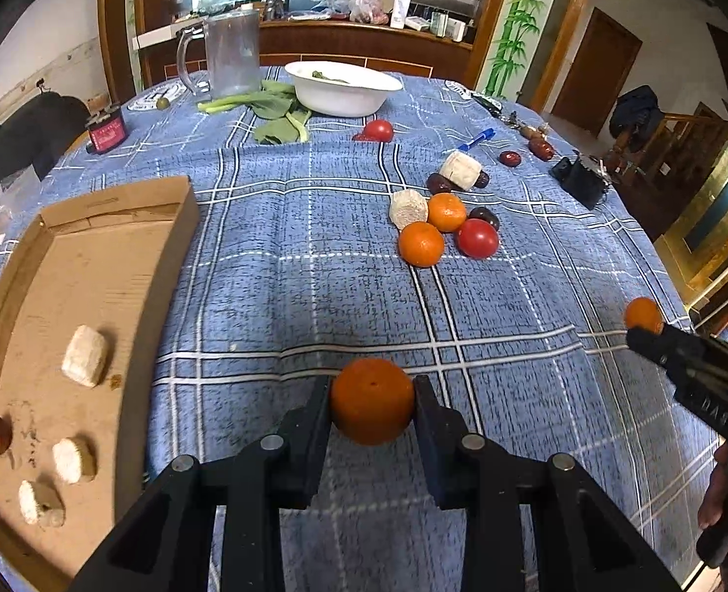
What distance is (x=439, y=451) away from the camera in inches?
2.81

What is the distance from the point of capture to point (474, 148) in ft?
1.12

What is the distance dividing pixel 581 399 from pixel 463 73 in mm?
965

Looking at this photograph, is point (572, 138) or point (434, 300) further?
point (572, 138)

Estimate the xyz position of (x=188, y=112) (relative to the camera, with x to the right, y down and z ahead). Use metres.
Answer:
(-0.263, -0.275, 0.336)

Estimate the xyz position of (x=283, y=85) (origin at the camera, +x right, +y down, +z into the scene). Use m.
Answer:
(-0.120, -0.307, 0.354)

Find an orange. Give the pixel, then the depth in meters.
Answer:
(372, 401), 0.099 meters

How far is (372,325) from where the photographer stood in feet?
0.59

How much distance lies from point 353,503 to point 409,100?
1.652 ft

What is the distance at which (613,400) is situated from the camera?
163 mm

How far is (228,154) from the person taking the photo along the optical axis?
9.85 inches

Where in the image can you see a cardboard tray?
[142,249]

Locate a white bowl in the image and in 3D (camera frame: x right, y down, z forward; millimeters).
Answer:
(342, 88), at (-25, -231, 281)

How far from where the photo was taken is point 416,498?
12.5cm

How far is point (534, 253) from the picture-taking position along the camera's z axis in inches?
9.27

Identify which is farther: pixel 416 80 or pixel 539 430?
pixel 416 80

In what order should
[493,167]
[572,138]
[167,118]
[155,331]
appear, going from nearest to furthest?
[155,331] → [493,167] → [167,118] → [572,138]

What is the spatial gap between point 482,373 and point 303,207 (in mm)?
176

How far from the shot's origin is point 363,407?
98 millimetres

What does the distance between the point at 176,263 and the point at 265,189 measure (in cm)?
10.4
